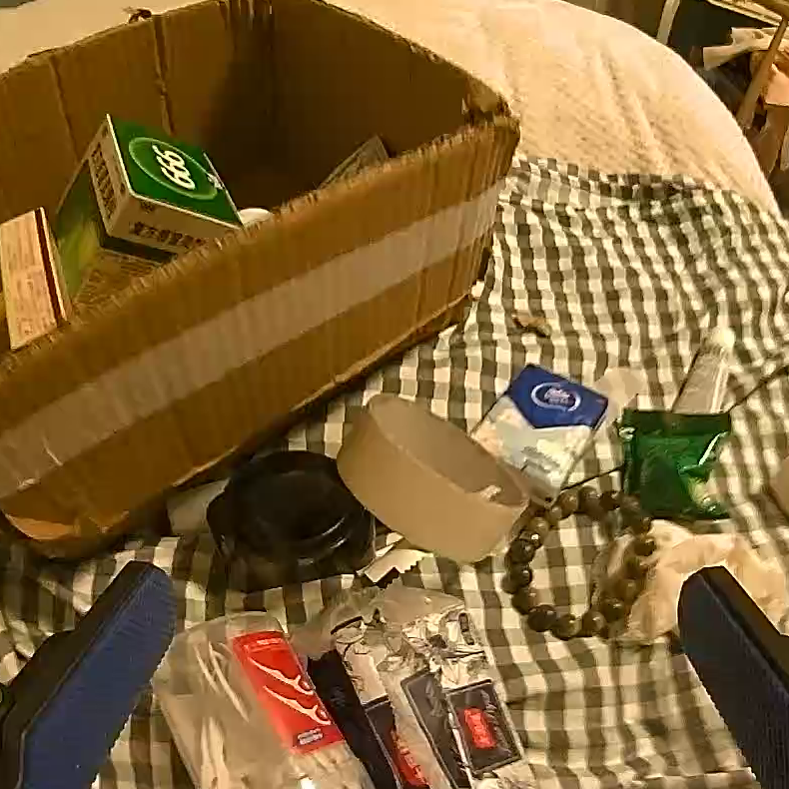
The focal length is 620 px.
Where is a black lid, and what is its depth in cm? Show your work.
Position in the image: (289, 520)
Endpoints: (276, 451), (305, 581)
Span in pixels = sqrt((305 - 276)^2 + (581 - 451)^2) = 133 px
Real span: about 6.1 cm
Distance = focal length * real span / span in pixels = 620 * 6.1 / 133 = 28.4 cm
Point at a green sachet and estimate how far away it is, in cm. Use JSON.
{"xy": [672, 460], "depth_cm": 30.0}
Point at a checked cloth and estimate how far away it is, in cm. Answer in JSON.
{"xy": [699, 269], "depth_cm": 42.6}
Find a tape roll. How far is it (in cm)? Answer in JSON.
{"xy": [429, 479], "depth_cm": 23.3}
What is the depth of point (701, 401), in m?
0.347
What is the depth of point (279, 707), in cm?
19.5
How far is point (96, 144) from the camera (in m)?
0.298
